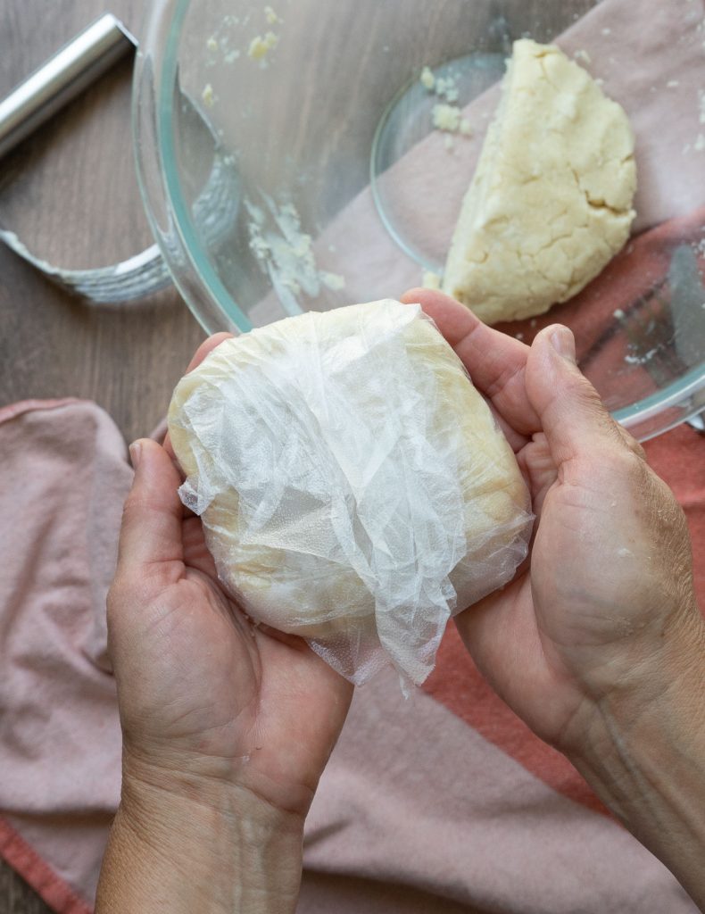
whether the plastic wrapped dough disc at [350, 482] is farther from the viewer than the surface at [13, 582]
Return a boolean. -> False
whether the surface at [551, 364] is farther from the viewer than the surface at [421, 89]
Return a boolean. -> False
Need depth of the surface at [468, 501] from the camera. -> 41.1 centimetres.
The plastic wrapped dough disc at [350, 482] to the surface at [421, 89], how far? -> 24.2 centimetres.
Any idea how far the surface at [13, 582] is from the surface at [468, 501]? -> 22.8 centimetres.
